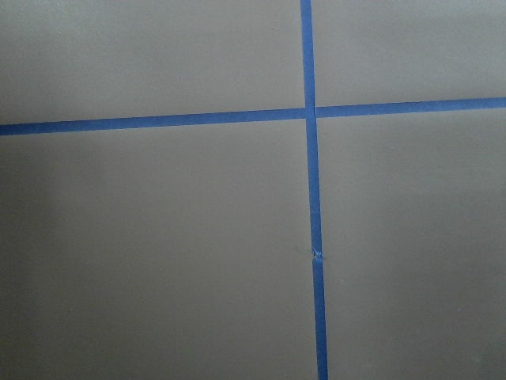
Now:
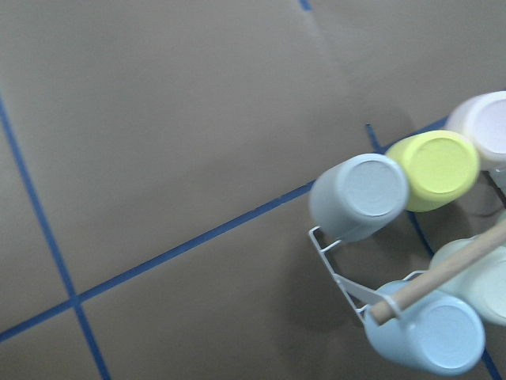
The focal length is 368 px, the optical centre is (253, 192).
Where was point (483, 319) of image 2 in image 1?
out of view
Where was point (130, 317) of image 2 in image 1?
[369, 158]
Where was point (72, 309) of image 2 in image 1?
[304, 120]
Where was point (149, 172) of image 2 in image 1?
out of view
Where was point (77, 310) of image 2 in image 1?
[308, 124]
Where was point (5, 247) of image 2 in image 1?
[249, 11]
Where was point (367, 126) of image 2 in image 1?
out of view
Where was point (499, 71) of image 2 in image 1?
out of view
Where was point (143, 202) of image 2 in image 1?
[439, 26]
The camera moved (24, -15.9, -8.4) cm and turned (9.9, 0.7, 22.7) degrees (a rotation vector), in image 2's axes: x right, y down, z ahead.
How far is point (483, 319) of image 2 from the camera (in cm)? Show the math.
Match in image 1: out of view, so can't triangulate
Depth: about 28.2 cm
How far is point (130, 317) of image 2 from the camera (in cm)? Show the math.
Match in image 1: (369, 158)
Lens distortion: small
Corrected for the turn = (369, 158) rotated by (-9.9, -0.7, -22.7) degrees = (353, 179)
Parallax in x = 353 - 130 = 223 px
Pixels from centre = 353 - 253 = 100 px
Depth = (focal length * move right - pixels from centre * move ahead) / parallax = (368 * 24 - 100 * (-8.4)) / 223 = (8832 - (-840)) / 223 = 9672 / 223 = 43.4 cm
